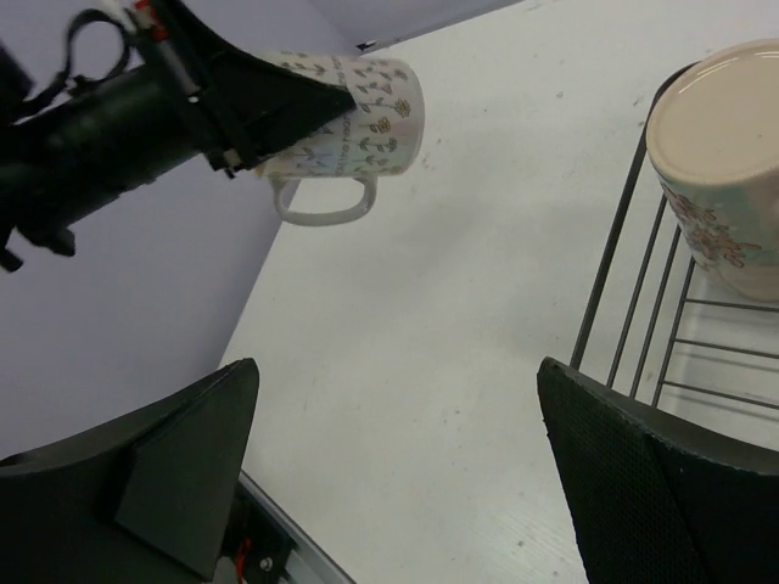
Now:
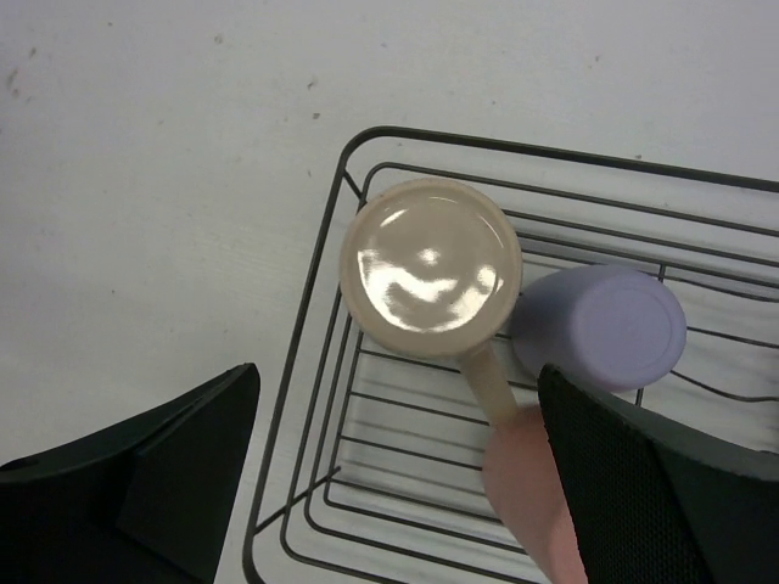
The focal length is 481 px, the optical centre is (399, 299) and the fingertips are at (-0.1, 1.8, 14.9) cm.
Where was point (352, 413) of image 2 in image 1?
[676, 370]
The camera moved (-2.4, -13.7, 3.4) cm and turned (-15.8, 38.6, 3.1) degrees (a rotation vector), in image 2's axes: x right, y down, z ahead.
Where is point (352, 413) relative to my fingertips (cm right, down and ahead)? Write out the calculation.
Match in image 1: (676, 370)
Lens distortion: small
Corrected for the turn = (676, 370) rotated by (15.8, -38.6, -3.1) degrees = (324, 226)
Parallax in y = 226 - 413 = -187 px
Pixels from centre = 226 - 299 = -73 px
Depth = (focal length · move down - pixels from centre · move ahead) / parallax = (481 · (-13.7) - (-73) · 3.4) / (-187) = (-6589.7 - (-248.2)) / (-187) = -6341.5 / (-187) = 33.9 cm
Right of the camera = (x - centre x) · depth / focal length = (352 - 399) · 33.9 / 481 = -3.3 cm
Down from the camera = (y - centre y) · depth / focal length = (413 - 299) · 33.9 / 481 = 8.0 cm
Offset = (right, down, depth) - fingertips = (-3.3, 8.0, 33.9) - (-0.1, 1.8, 14.9) = (-3.2, 6.2, 19.0) cm
Between the fingers? no
